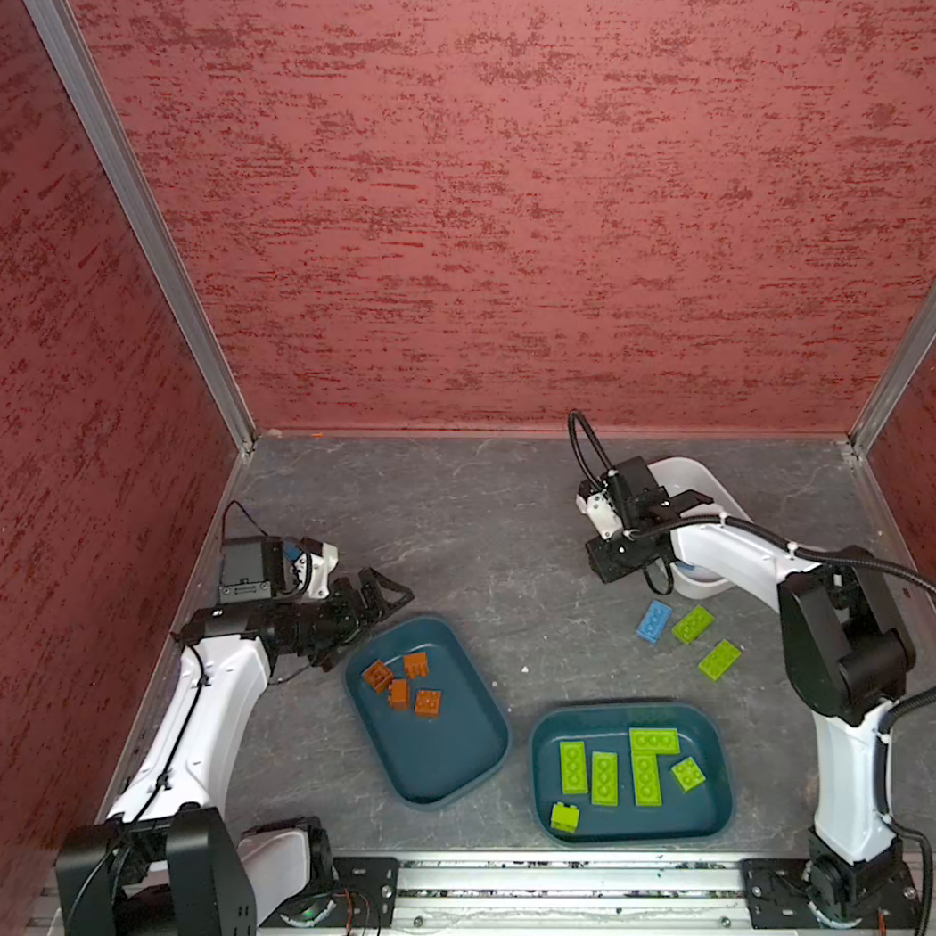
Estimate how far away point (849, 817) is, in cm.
62.8
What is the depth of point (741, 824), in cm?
81.7
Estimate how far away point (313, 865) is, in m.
0.666
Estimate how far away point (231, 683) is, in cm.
52.7
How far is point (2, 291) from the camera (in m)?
0.695
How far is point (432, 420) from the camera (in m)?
1.268
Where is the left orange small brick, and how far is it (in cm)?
(381, 677), 90.4 cm
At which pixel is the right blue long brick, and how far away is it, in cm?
(658, 614), 100.2 cm
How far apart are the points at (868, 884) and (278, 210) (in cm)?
111.1
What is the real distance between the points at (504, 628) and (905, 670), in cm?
55.8
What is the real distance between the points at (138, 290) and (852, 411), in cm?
124.9
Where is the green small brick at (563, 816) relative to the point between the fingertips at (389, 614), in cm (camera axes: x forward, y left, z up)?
-4.9, -22.4, -23.8
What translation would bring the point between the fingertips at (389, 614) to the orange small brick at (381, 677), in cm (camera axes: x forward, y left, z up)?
6.7, 2.6, -10.1
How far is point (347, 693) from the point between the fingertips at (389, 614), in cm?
12.4
